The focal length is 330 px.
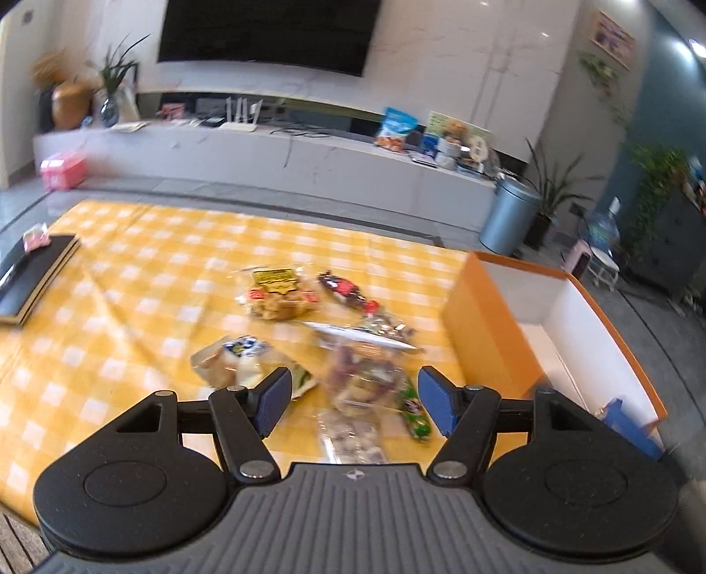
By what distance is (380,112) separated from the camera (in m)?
1.66

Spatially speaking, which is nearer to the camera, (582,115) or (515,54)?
(515,54)

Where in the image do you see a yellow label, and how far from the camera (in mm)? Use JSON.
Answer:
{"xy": [276, 279], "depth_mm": 418}

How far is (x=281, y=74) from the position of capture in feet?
4.90

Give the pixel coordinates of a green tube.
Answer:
(415, 411)

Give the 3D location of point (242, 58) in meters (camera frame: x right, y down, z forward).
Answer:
(-0.594, -1.244, 1.341)

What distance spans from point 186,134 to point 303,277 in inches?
60.43

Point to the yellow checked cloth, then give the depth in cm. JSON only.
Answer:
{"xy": [146, 283], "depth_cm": 39.3}

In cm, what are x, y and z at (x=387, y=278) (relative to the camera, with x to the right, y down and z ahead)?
(5.1, -2.6, 52.5)

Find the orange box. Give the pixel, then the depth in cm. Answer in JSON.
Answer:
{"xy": [486, 318], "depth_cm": 36.6}

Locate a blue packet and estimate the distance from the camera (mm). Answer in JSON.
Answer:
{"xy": [627, 420], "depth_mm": 253}

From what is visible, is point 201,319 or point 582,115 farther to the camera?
point 582,115

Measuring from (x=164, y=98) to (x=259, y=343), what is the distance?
80.91 inches

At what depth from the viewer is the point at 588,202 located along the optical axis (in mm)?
1968

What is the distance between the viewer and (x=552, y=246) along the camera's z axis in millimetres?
2066

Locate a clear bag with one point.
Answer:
(366,380)

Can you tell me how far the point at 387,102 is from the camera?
63.78 inches

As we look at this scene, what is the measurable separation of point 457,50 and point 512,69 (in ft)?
1.17

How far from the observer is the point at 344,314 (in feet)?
1.43

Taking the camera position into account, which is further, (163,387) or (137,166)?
(137,166)

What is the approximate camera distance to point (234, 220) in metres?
0.57

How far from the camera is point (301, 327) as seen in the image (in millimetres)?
401
